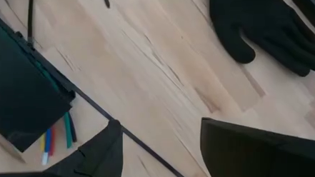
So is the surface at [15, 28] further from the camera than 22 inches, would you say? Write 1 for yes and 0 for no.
0
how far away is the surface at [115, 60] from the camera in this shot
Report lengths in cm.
27.3 centimeters.
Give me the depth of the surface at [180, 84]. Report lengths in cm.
28.7 centimeters.
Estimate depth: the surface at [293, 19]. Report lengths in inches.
12.8 inches.
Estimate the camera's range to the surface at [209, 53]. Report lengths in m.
0.307 meters.
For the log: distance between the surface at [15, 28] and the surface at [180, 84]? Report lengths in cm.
20.3 centimeters.
